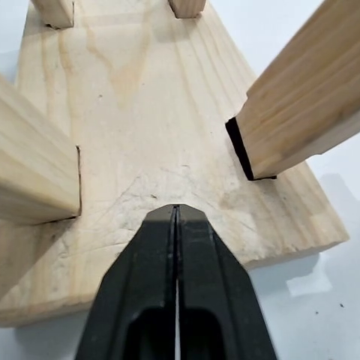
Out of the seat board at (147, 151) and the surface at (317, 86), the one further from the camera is the seat board at (147, 151).
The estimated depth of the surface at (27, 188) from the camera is 0.07 m.
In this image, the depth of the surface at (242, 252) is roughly 0.09 m.
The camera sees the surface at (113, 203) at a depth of 0.10 m.
